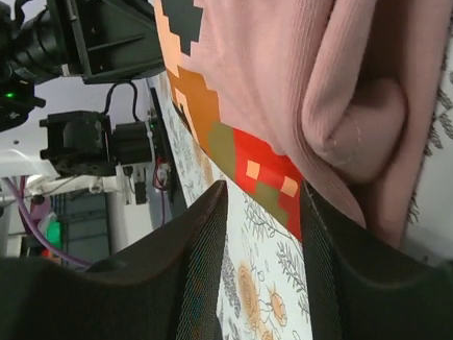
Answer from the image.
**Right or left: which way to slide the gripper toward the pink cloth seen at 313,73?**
From what I can see, right.

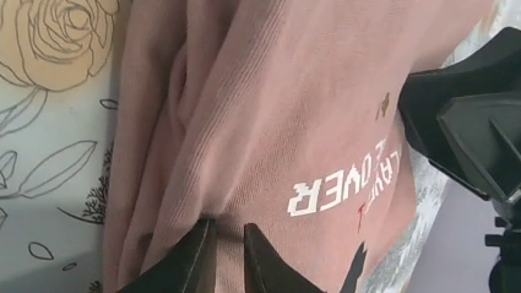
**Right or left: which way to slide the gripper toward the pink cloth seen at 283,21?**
From what I can see, right.

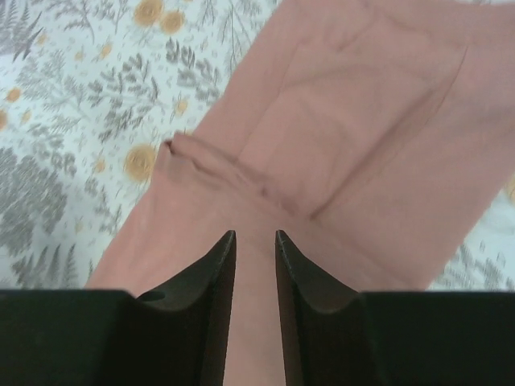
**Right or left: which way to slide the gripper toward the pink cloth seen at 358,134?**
From what I can see, right.

